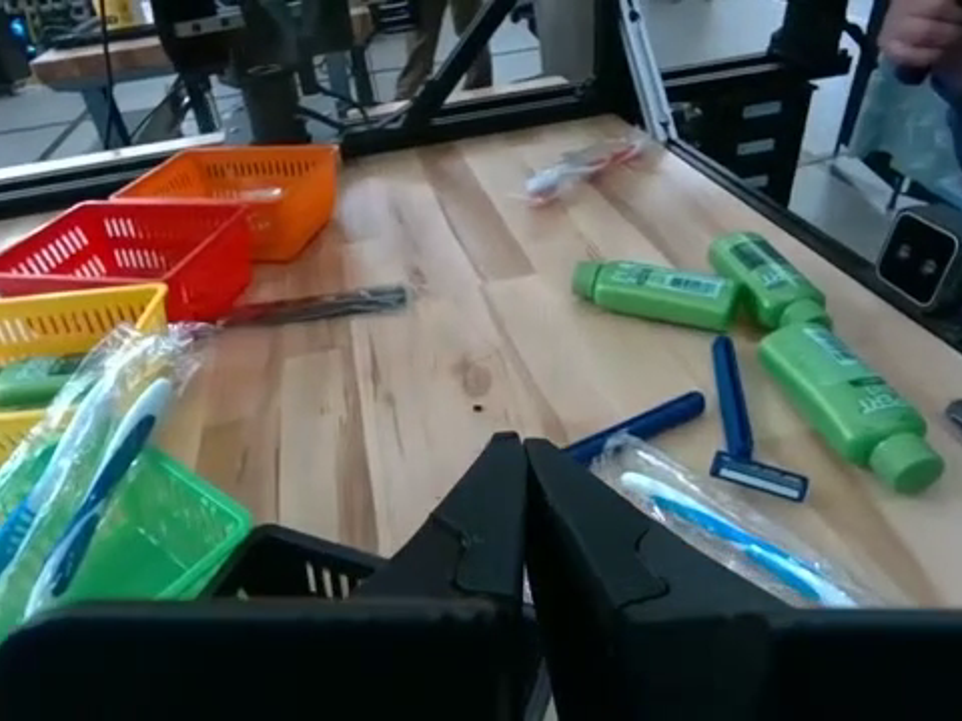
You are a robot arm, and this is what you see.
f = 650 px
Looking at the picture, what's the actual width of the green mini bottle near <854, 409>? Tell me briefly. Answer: Looks like 4.0 centimeters.
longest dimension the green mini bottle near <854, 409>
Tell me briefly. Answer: Somewhere around 10.1 centimeters.
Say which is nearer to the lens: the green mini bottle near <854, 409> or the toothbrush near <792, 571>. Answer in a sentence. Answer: I'd say the toothbrush.
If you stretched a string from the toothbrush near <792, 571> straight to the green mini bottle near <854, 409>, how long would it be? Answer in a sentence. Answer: They're about 8.8 centimeters apart.
